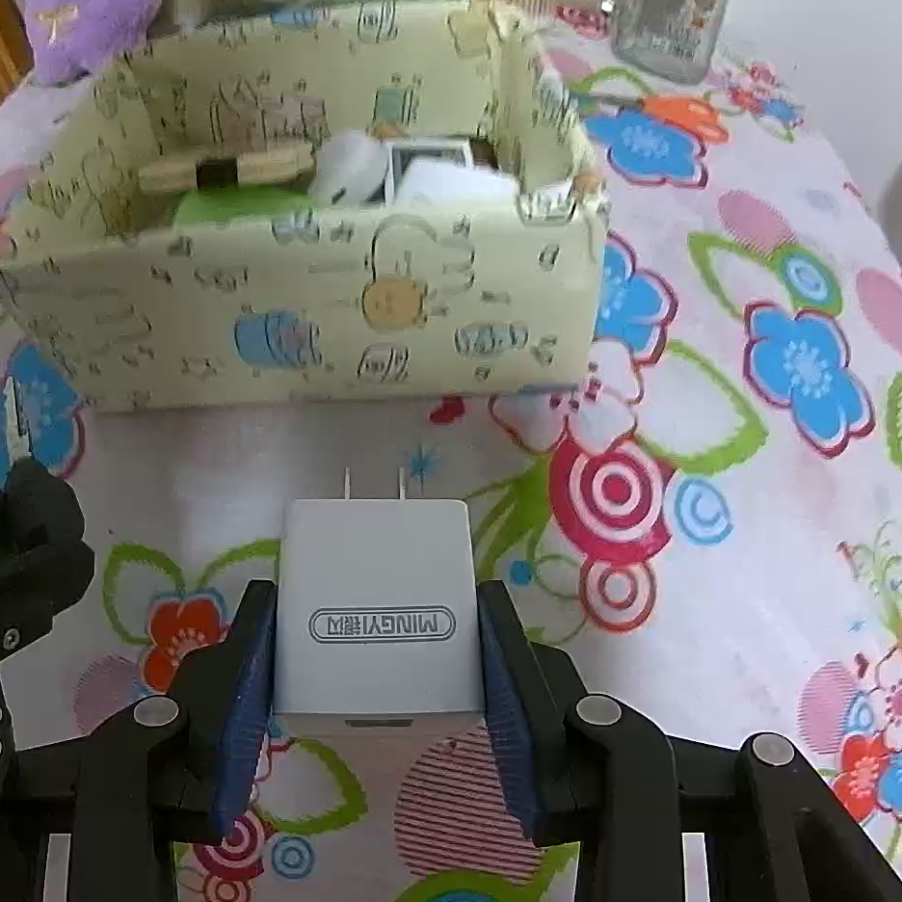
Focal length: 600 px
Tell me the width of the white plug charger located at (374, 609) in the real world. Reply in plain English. About 3.7 cm across.
